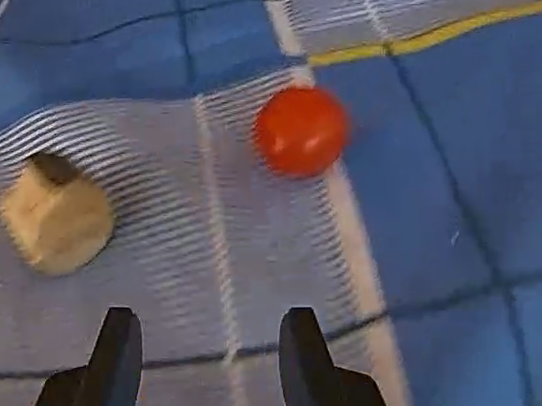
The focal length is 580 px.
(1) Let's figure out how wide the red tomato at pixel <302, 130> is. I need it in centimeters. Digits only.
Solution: 2.9
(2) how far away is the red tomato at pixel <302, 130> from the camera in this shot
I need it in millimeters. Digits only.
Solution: 172
